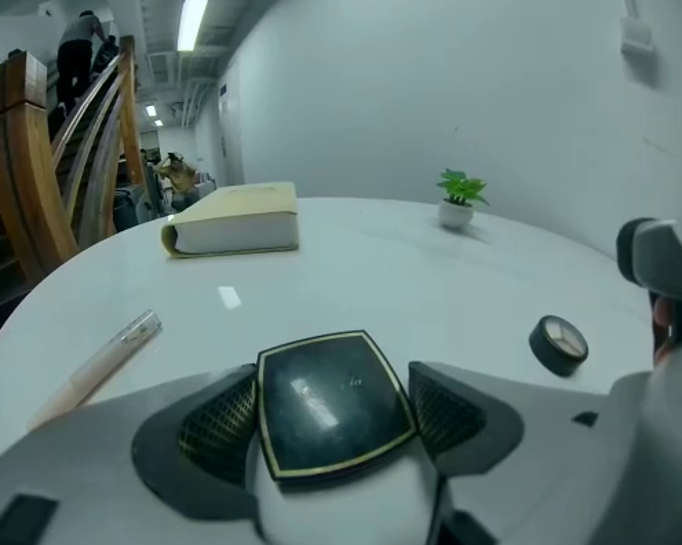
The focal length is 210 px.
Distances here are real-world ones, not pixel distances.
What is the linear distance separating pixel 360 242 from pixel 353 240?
0.012m

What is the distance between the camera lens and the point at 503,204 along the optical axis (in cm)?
55.0

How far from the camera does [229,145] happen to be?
2502mm

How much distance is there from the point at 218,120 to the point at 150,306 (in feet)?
13.330

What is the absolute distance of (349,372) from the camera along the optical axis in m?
0.098

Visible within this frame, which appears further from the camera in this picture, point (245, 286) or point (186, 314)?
point (245, 286)

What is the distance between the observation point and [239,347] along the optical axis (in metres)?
0.128

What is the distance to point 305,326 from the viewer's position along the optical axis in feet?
0.491

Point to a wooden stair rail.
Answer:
[25,167]

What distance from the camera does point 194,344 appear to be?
4.90 inches

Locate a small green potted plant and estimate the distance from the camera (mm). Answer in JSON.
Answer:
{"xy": [459, 197], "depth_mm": 311}

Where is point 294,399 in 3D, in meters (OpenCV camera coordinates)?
(-0.020, 0.057, 0.085)

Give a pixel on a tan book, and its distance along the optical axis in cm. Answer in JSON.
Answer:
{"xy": [237, 220], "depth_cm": 20.7}

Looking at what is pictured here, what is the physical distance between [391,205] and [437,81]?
56.5 centimetres

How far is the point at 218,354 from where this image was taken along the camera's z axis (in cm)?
12.2

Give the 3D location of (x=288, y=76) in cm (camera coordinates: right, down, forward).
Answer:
(-35.8, -138.6, 109.0)

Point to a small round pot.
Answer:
(560, 343)

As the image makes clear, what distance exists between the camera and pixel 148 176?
5.902 ft

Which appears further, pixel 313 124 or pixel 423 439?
pixel 313 124

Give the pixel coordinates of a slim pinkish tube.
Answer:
[99, 365]

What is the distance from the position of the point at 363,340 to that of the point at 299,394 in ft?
0.140

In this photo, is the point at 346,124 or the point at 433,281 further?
the point at 346,124
